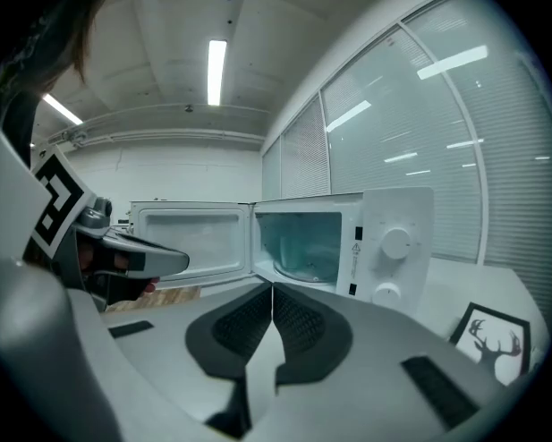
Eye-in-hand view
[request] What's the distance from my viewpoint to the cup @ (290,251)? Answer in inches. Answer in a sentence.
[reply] Along the camera's viewing axis, the cup @ (290,251) is 15.0 in out.
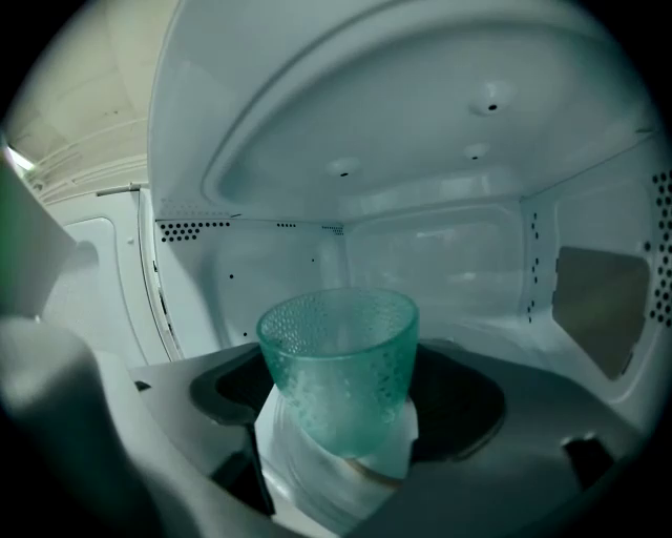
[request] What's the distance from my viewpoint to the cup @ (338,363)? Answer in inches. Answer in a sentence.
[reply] Along the camera's viewing axis, the cup @ (338,363) is 1.9 in out.
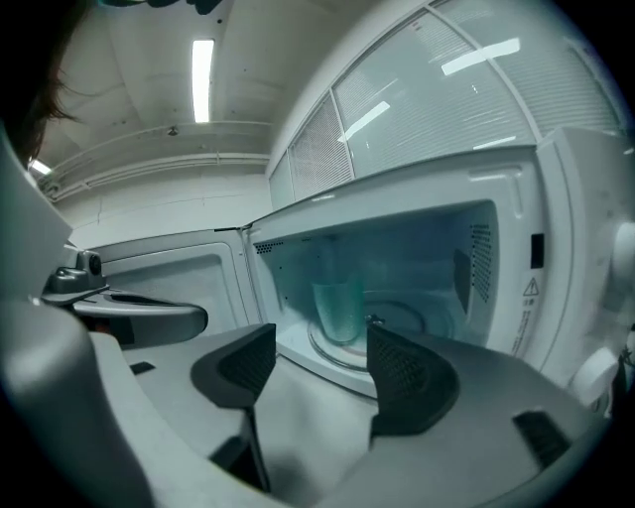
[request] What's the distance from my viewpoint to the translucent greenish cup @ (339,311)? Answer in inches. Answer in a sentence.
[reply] Along the camera's viewing axis, the translucent greenish cup @ (339,311) is 7.7 in out.
